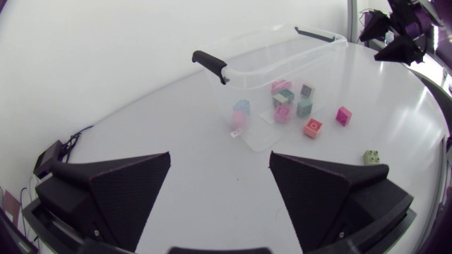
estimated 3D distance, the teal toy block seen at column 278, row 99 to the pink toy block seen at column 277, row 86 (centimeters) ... 3
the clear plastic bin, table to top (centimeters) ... 18
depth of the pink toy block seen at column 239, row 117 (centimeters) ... 28
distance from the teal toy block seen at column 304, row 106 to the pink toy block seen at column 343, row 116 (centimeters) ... 10
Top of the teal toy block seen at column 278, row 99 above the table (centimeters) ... 12
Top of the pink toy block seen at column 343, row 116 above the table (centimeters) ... 3
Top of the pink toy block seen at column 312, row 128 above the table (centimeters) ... 2
